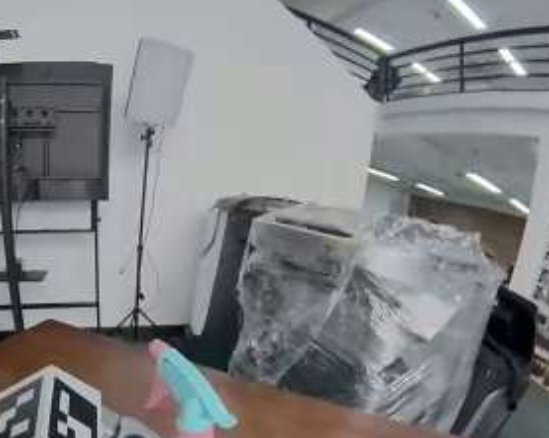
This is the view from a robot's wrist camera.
the point at x=139, y=185 camera range (cm): 149.6
measured depth of the point at x=431, y=328 (cm): 59.9
the point at x=274, y=272 z-depth (cm): 75.2
Euclidean distance the point at x=139, y=185 to the point at x=256, y=209 (cm): 65.0
the point at x=12, y=238 depth (cm): 97.8
the point at x=12, y=78 camera range (cm): 101.1
